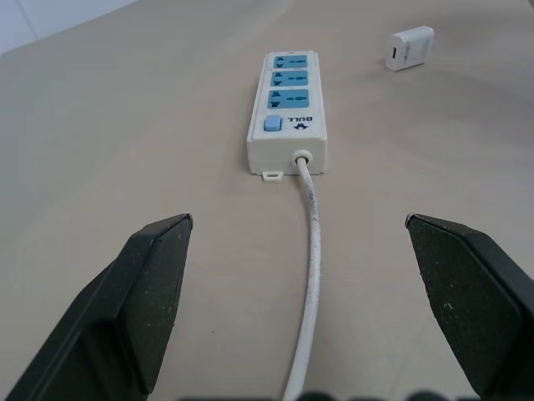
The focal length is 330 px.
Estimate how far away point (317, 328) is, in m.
0.161
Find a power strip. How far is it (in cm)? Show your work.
Location: (288, 125)
Endpoints: (252, 117), (323, 115)
Size in pixels = sqrt((323 - 252)**2 + (117 - 115)**2) = 71 px
Physical size ~ 5.4 cm
Depth = focal length * physical size / size in pixels = 330 * 5.4 / 71 = 25.1 cm
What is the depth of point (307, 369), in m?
0.147
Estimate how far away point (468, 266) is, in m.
0.071
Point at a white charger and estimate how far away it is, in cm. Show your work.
Location: (409, 46)
Endpoints: (387, 54), (433, 42)
Size in pixels = sqrt((433 - 387)**2 + (54 - 42)**2) = 48 px
Physical size ~ 5.3 cm
Depth = focal length * physical size / size in pixels = 330 * 5.3 / 48 = 36.4 cm
